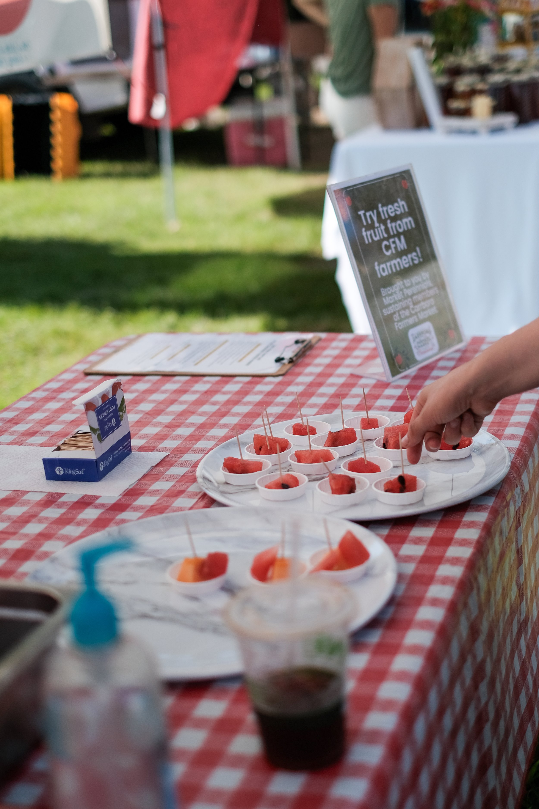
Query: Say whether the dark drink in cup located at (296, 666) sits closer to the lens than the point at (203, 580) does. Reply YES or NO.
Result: YES
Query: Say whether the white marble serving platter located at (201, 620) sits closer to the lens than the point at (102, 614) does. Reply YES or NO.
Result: NO
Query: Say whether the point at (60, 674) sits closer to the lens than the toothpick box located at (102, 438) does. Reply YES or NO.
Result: YES
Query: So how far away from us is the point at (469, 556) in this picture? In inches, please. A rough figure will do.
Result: 50 in.
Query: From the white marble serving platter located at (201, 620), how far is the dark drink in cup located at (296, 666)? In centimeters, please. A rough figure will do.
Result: I get 19 cm.
